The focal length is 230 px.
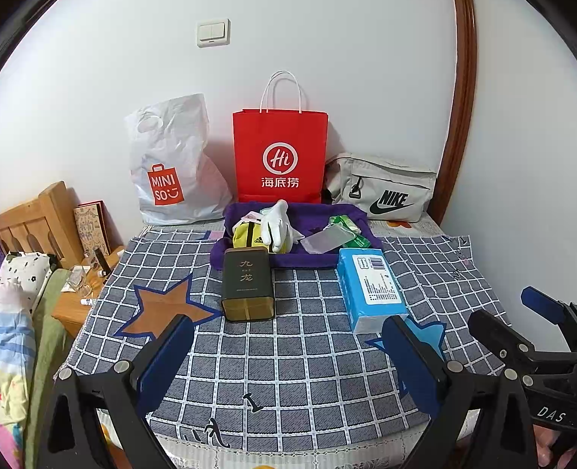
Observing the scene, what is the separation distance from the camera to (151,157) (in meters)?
0.435

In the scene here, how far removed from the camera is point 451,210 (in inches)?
28.24

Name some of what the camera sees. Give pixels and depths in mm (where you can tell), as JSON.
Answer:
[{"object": "dark tea tin", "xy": [247, 284], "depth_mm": 341}, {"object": "clear plastic packet", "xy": [326, 239]}, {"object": "purple tray", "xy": [292, 260], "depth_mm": 443}, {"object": "yellow pouch", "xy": [248, 235], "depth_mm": 478}, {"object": "white glove", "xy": [277, 225], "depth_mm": 451}, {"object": "table", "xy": [292, 367], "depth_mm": 291}]

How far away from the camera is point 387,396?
24.8cm

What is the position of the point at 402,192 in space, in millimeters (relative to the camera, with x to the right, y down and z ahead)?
(323, -125, 599)

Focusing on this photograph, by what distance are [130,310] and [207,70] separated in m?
0.619

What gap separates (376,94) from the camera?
574 mm

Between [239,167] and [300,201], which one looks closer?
[239,167]

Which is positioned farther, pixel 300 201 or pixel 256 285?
pixel 300 201

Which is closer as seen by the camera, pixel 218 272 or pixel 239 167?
pixel 218 272

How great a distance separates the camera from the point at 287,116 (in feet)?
1.635

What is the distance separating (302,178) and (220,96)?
33.3cm

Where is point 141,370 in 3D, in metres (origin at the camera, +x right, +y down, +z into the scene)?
(-0.050, 0.045, 0.057)

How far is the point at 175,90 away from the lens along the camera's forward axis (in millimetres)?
515

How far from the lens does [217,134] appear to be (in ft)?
2.002

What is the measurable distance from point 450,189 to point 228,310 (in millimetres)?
846

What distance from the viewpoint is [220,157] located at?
2.137 feet

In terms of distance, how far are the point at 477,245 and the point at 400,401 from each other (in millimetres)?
617
